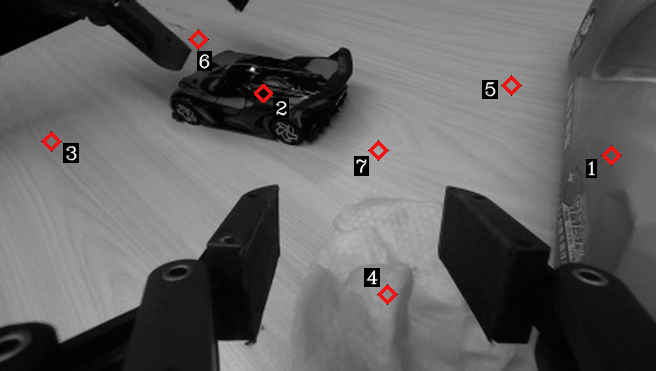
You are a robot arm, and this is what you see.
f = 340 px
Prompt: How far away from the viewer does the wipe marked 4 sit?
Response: 9.4 cm

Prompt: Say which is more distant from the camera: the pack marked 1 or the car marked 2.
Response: the car

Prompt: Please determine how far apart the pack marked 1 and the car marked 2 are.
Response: 18.4 cm

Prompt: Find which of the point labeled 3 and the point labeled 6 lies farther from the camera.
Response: the point labeled 6

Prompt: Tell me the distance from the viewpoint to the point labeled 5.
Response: 22.6 cm

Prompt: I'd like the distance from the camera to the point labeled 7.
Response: 20.8 cm

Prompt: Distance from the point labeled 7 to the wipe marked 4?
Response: 12.7 cm

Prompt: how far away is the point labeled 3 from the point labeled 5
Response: 36.0 cm

